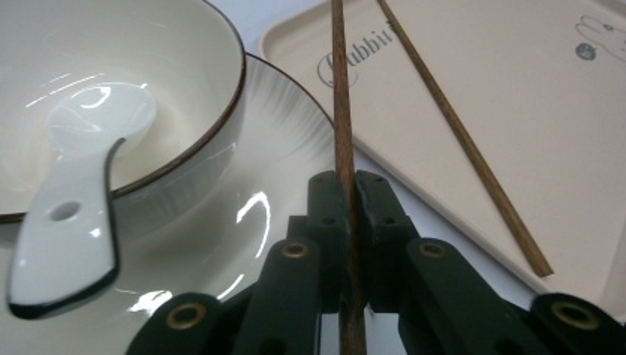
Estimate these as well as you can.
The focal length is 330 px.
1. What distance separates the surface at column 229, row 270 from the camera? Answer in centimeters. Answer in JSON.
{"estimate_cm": 14.7}
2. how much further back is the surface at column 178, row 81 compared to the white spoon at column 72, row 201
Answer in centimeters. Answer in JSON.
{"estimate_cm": 7.9}
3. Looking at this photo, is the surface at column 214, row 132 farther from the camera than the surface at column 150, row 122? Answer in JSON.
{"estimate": false}
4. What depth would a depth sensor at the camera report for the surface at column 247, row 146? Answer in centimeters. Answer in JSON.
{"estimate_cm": 17.9}
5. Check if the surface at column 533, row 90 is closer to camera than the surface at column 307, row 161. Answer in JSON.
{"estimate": false}
